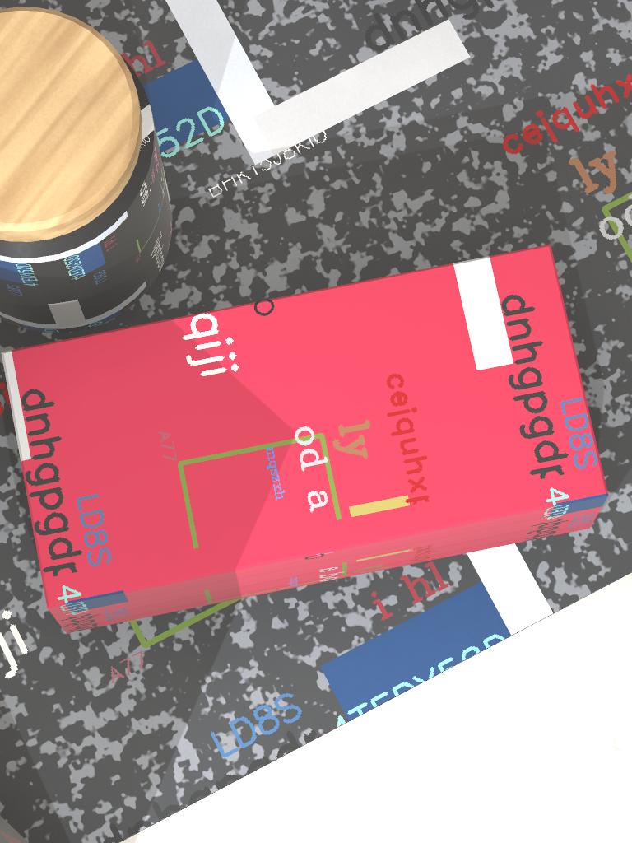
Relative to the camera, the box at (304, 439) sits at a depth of 81.8 cm.
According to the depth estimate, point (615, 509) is 87.5 cm from the camera.
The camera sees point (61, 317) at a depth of 86.3 cm.
